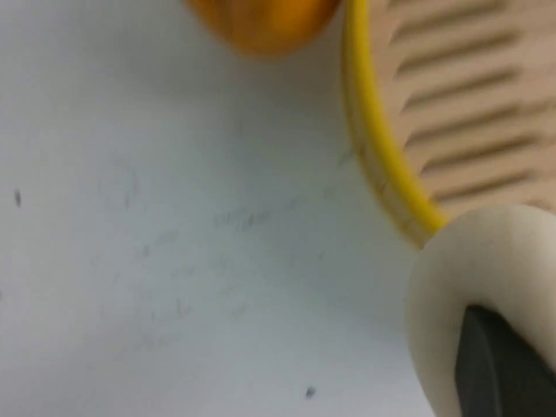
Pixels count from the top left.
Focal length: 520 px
Input: what depth is the surface at (79,278) at
Output: approx. 273 mm
Input: State how much farther from the camera the surface at (177,155) is than the surface at (552,149).
Output: approx. 56 mm
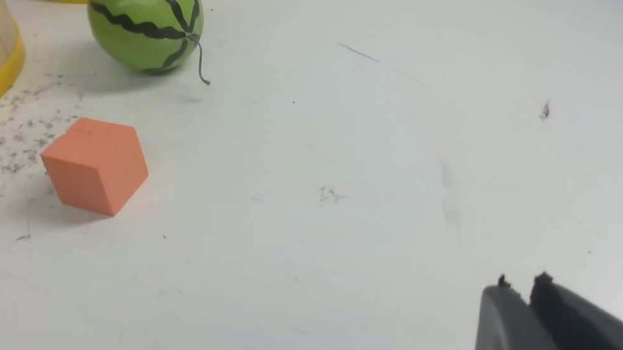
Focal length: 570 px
Input: what depth is the surface at (245,95) at
Output: approx. 389 mm
Input: State how much farther from the camera the surface at (235,56) is than the surface at (267,270).
Output: approx. 150 mm
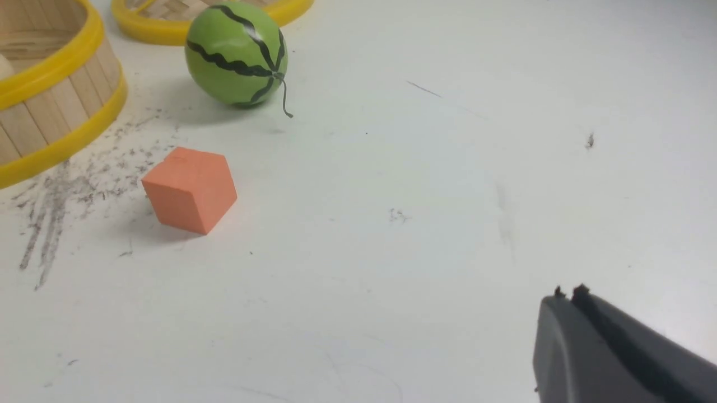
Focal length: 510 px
Input: what depth is the surface at (47,229) at
Output: approx. 323 mm
Input: State how much farther from the camera the surface at (401,35) is than the surface at (460,335).
Output: approx. 244 mm
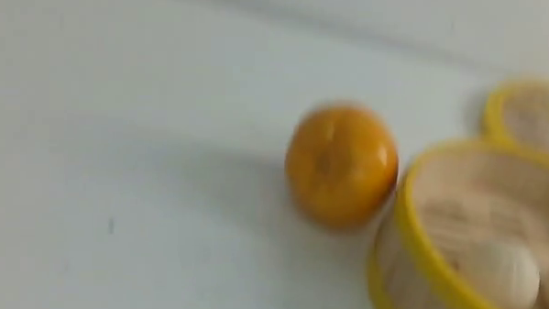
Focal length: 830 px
Input: what depth is the surface at (233,145) at
Output: approx. 651 mm
Input: State how much farther from the camera the surface at (487,101) is than the surface at (147,247).
Output: approx. 279 mm
